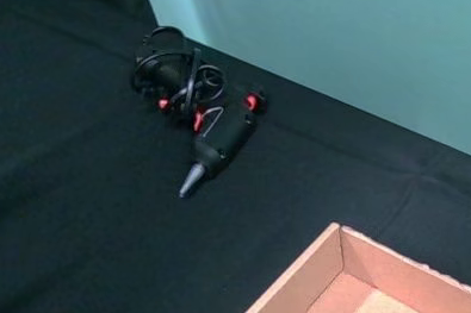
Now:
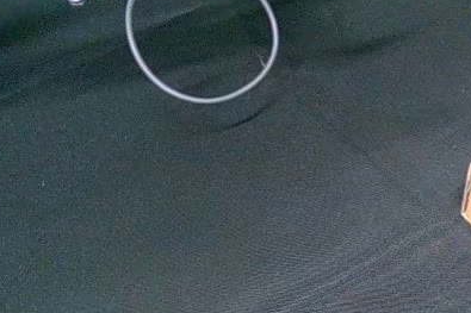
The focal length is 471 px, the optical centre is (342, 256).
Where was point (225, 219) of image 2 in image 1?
out of view
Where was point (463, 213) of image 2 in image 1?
out of view
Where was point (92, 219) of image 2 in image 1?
out of view
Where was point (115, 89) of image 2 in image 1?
out of view
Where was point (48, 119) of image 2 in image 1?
out of view
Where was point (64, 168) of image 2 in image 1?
out of view
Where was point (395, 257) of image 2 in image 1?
out of view
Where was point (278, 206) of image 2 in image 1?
out of view
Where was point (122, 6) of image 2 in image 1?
out of view
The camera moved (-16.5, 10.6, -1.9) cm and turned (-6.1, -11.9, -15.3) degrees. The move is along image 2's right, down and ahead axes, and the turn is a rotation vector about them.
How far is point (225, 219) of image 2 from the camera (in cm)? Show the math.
In image 1: out of view, so can't triangulate
Depth by eye ≈ 25.9 cm
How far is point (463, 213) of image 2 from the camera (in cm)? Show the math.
In image 1: out of view, so can't triangulate
Depth by eye ≈ 24.9 cm
